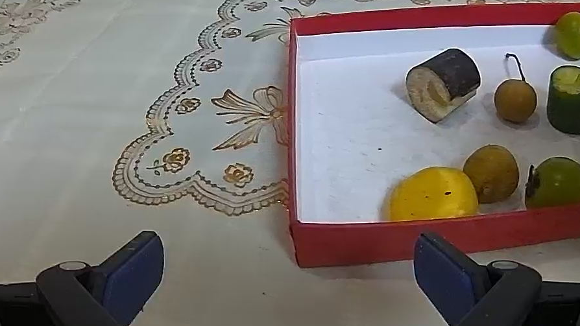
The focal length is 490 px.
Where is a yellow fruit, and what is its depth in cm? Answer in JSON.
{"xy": [432, 193], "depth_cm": 21.9}
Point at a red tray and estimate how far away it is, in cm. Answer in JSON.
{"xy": [320, 242], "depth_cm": 20.9}
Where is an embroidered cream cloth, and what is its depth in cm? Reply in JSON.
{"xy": [111, 99], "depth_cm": 35.5}
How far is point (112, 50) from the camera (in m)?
0.416
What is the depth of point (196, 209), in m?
0.262
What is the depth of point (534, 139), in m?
0.271
